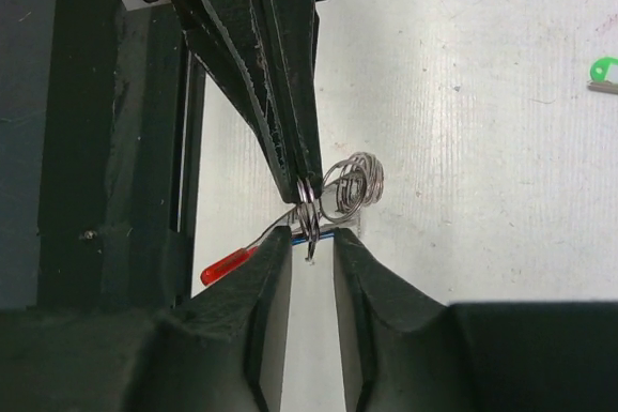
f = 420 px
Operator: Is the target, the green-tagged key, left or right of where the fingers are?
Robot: right
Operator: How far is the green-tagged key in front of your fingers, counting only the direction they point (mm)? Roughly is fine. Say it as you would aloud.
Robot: two hundred five millimetres
